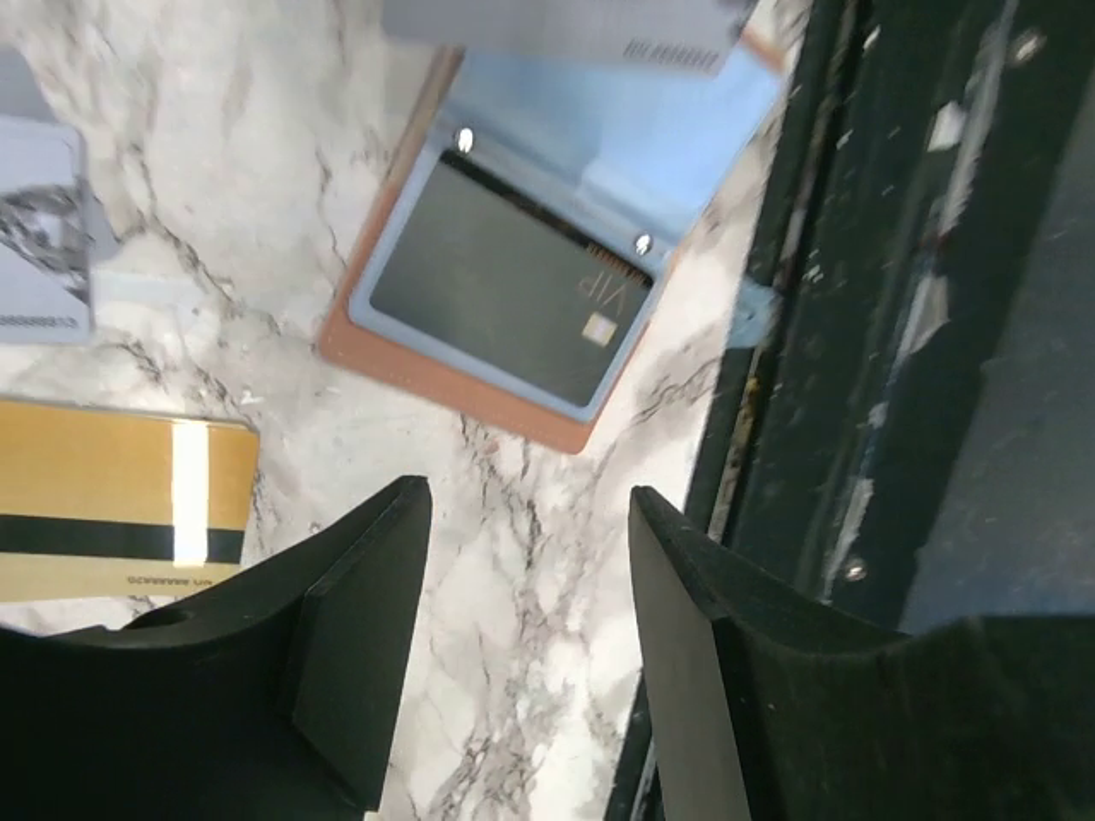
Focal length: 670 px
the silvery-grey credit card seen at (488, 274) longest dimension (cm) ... 8.4
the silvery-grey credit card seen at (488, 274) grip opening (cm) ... 5.3
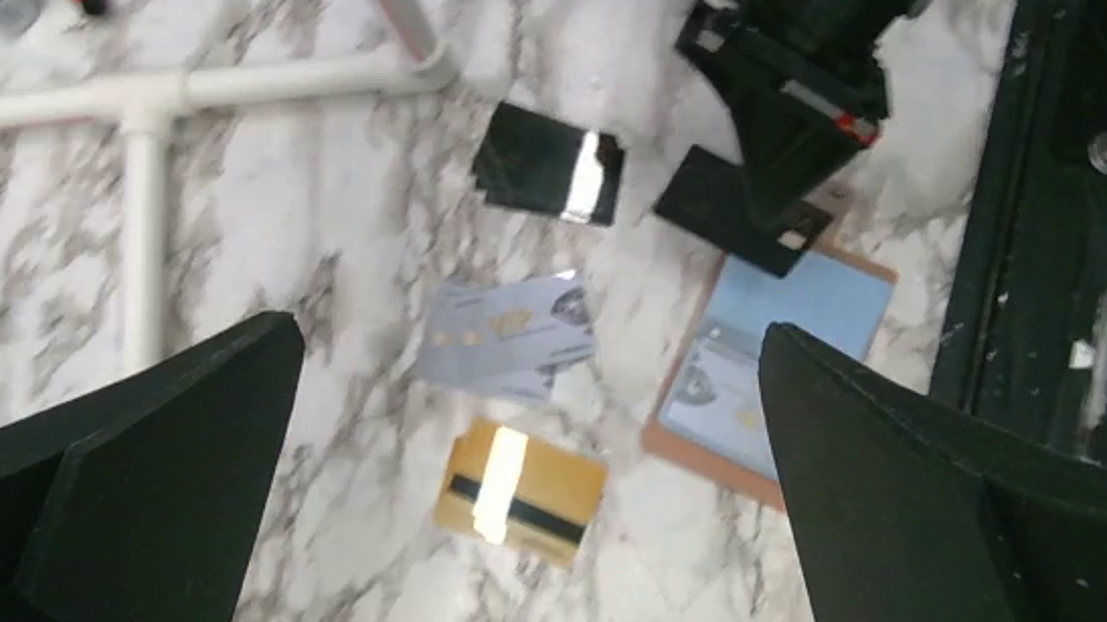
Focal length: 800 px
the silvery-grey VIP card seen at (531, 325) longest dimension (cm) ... 10.4
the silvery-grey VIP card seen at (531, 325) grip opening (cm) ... 5.3
